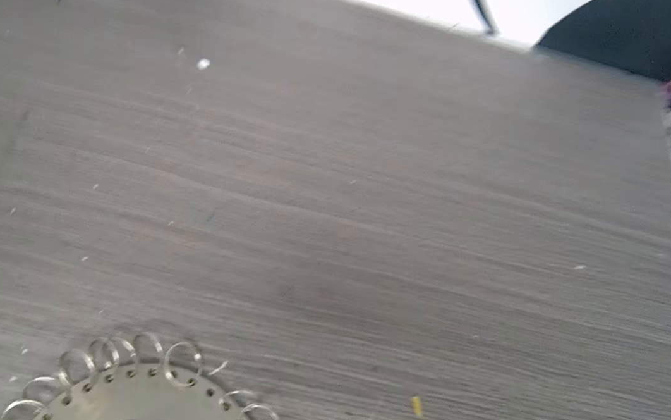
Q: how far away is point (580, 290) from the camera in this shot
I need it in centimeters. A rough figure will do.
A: 33cm
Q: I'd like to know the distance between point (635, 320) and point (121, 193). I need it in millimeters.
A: 362mm
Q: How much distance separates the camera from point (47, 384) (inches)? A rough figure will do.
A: 8in
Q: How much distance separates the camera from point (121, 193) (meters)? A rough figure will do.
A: 0.26m
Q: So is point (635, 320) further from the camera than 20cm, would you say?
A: Yep
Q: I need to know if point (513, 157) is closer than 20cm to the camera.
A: Nope
